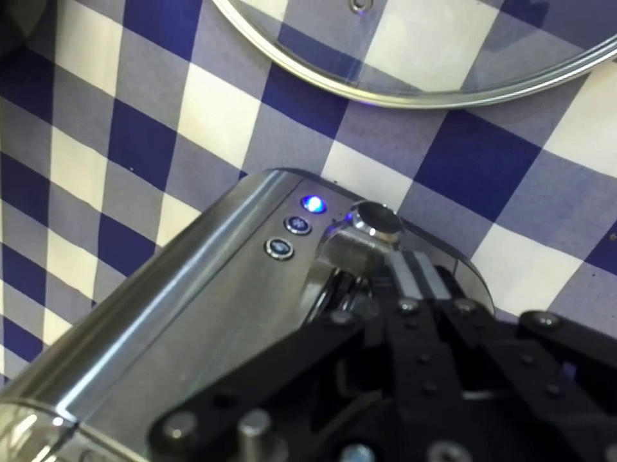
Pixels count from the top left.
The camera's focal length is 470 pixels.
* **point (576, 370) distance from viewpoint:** 4.3 inches
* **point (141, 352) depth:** 5.2 inches
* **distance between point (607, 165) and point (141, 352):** 7.8 inches
